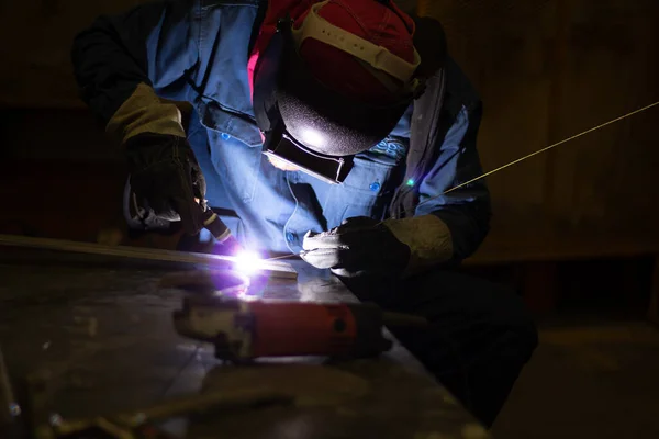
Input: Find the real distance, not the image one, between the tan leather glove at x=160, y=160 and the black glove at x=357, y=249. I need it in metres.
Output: They're about 0.4 m apart.
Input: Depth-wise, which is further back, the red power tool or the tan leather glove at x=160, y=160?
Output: That's the tan leather glove.
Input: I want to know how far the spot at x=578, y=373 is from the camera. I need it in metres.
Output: 2.2 m.
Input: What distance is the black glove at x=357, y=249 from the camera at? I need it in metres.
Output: It's roughly 1.5 m from the lens.
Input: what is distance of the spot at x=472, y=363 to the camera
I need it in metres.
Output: It's 1.5 m away.
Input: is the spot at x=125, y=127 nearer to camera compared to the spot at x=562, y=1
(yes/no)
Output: Yes.
